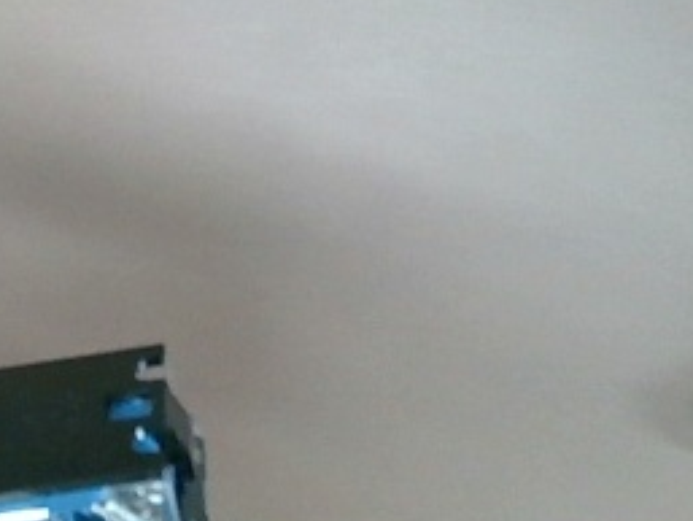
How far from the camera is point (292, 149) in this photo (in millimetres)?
383

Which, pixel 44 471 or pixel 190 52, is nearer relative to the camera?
pixel 44 471

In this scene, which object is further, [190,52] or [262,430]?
[262,430]

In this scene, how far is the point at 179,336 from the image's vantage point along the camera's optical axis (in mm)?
391

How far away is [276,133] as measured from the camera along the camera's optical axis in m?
0.381

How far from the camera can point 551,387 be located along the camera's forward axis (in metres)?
0.404

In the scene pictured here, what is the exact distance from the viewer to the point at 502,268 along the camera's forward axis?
396 mm

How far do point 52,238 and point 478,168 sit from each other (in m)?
0.159

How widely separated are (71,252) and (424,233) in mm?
131

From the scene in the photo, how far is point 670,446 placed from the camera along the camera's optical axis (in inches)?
16.19

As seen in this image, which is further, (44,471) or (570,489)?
(570,489)

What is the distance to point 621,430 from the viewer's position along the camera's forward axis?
0.409m

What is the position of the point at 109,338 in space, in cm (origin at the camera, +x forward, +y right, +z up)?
(39.0, -9.0, -3.0)

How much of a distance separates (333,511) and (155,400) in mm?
279

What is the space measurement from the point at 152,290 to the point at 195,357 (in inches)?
1.19

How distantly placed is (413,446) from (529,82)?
0.140m

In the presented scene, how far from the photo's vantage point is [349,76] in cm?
38.0

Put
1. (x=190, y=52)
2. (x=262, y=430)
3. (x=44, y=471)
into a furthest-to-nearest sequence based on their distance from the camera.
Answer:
(x=262, y=430) > (x=190, y=52) > (x=44, y=471)

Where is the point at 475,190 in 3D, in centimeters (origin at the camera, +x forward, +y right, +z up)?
(39.0, 4.5, 2.6)

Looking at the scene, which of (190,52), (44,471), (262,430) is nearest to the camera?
(44,471)

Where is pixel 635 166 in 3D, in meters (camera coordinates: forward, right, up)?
(0.393, 0.101, 0.034)

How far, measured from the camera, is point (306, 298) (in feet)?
1.287

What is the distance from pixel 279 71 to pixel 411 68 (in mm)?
47
